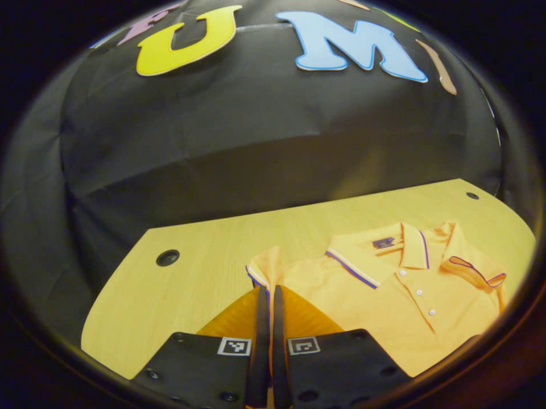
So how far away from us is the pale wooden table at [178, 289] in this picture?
In this image, the depth of the pale wooden table at [178, 289] is roughly 9.0 in.
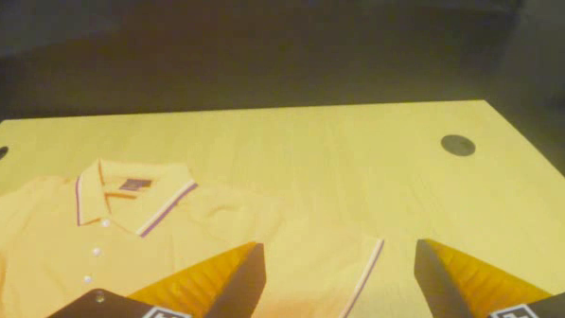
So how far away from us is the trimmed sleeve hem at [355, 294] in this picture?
In this image, the depth of the trimmed sleeve hem at [355, 294] is roughly 9.3 in.
